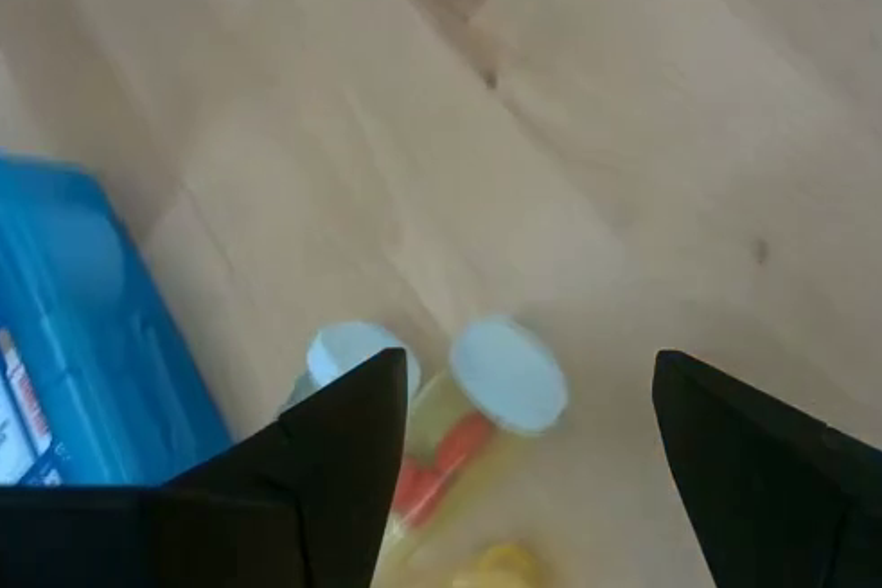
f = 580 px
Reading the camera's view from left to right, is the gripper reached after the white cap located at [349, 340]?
Yes.
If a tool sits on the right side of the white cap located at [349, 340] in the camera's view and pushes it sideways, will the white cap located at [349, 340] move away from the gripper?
Yes.
